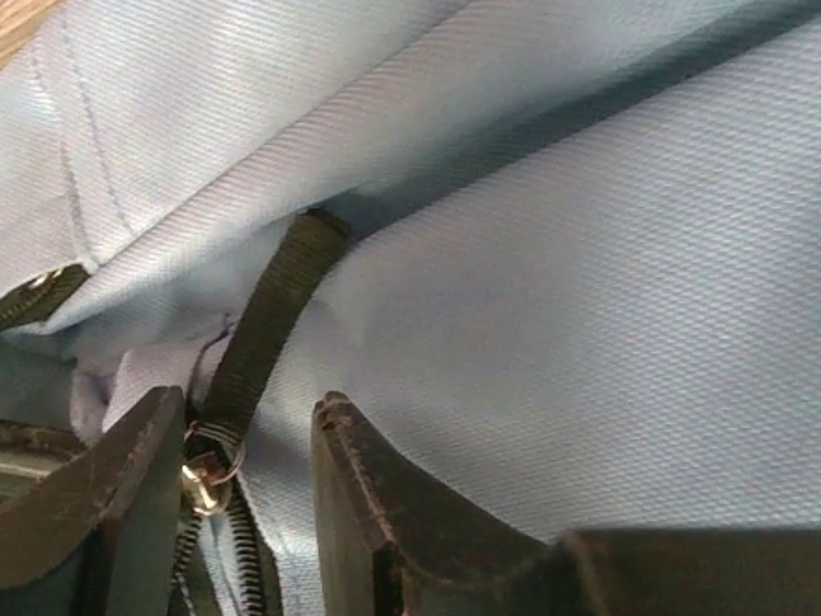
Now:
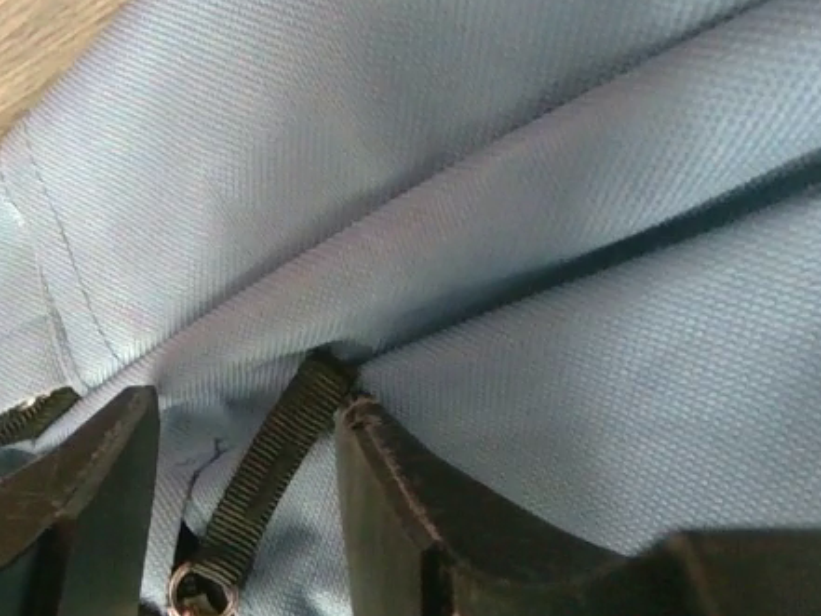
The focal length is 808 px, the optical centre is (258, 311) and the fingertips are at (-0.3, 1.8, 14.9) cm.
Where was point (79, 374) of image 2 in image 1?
[90, 250]
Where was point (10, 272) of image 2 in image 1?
[32, 157]
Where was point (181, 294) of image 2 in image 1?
[199, 158]
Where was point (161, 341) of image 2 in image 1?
[174, 208]
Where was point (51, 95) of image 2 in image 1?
out of view
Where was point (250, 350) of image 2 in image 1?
[260, 208]
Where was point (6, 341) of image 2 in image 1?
[23, 223]
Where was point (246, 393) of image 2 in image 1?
[256, 252]
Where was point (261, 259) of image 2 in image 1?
[277, 117]
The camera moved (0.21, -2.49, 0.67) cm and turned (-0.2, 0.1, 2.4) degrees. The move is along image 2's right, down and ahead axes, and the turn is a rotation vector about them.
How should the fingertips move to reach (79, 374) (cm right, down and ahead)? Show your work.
Same point in image 1: (90, 250)
Lens distortion: small
Without the rotation = (90, 250) rotated by (0.2, -0.1, -2.4) degrees = (86, 254)
Parallax in y = 254 − 374 = -120 px
Pixels from centre = 254 − 311 = -57 px
Depth = (focal length × move down − pixels from centre × move ahead) / parallax = (808 × (-2.49) − (-57) × 0.67) / (-120) = (-2011.92 − (-38.19)) / (-120) = -1973.73 / (-120) = 16.4 cm
Right of the camera = (x − centre x) × depth / focal length = (79 − 258) × 16.4 / 808 = -3.6 cm
Down from the camera = (y − centre y) × depth / focal length = (374 − 311) × 16.4 / 808 = 1.3 cm
From the fingertips = (right, down, depth) − fingertips = (-3.6, 1.3, 16.4) − (-0.3, 1.8, 14.9) = (-3.3, -0.5, 1.5) cm
If I closed now, would that point be between the fingertips? maybe
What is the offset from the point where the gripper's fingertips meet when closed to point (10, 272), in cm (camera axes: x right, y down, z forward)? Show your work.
Same point in image 1: (32, 157)
Lens distortion: small
Without the rotation = (32, 157) rotated by (0.2, -0.1, -2.4) degrees = (24, 164)
Parallax in y = 164 − 272 = -108 px
Pixels from centre = 164 − 311 = -147 px
Depth = (focal length × move down − pixels from centre × move ahead) / parallax = (808 × (-2.49) − (-147) × 0.67) / (-108) = (-2011.92 − (-98.49)) / (-108) = -1913.43 / (-108) = 17.7 cm
Right of the camera = (x − centre x) × depth / focal length = (10 − 258) × 17.7 / 808 = -5.4 cm
Down from the camera = (y − centre y) × depth / focal length = (272 − 311) × 17.7 / 808 = -0.9 cm
From the fingertips = (right, down, depth) − fingertips = (-5.4, -0.9, 17.7) − (-0.3, 1.8, 14.9) = (-5.1, -2.7, 2.8) cm
If I closed now, would that point be between the fingertips? no
